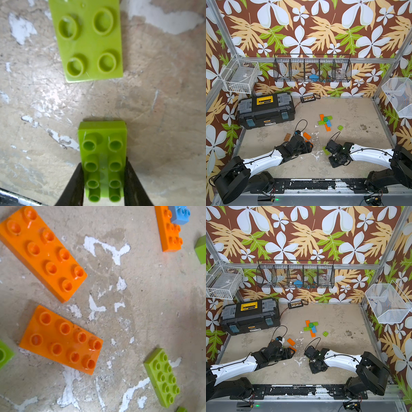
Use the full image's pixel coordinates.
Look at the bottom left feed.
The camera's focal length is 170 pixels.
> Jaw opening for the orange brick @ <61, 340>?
I'd say 3.0 cm.
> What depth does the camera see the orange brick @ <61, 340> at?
Somewhere near 12.9 cm.
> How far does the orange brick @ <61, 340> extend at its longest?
Roughly 6.3 cm at its longest.
